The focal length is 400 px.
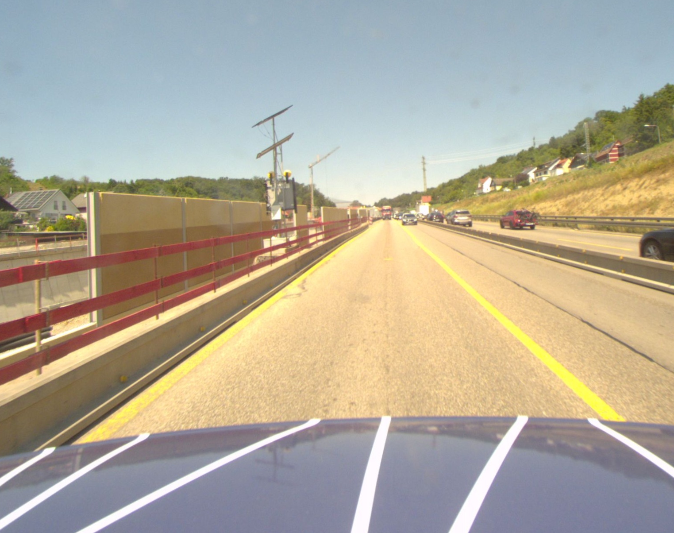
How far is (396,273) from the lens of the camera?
428 inches

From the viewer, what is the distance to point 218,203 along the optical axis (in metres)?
20.8

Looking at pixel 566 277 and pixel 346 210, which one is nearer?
pixel 566 277

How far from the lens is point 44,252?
125ft

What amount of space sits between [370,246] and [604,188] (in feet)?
93.2

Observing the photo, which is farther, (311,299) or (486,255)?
(486,255)

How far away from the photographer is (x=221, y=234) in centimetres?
2097

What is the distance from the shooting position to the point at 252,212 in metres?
25.4

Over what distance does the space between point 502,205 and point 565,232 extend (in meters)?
42.0

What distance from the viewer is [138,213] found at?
14566 mm

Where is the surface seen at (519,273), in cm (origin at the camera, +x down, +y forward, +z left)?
(19, 977, -464)

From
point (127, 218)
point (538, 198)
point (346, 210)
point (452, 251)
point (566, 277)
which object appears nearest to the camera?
point (566, 277)

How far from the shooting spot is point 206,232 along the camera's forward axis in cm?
1946

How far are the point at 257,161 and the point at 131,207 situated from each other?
17.1 ft

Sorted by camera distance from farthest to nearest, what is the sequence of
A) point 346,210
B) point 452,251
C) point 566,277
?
point 346,210 > point 452,251 > point 566,277

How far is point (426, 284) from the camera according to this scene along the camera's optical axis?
9043 mm

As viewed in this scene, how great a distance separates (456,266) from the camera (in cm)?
1128

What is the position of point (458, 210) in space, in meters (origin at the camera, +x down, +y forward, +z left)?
(-4.95, 34.76, -11.07)

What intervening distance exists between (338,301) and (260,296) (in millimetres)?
1447

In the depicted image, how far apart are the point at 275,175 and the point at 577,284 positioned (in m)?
13.2

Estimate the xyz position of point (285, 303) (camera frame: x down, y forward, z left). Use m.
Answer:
(0.68, 8.01, 0.92)

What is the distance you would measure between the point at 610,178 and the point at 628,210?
10700mm
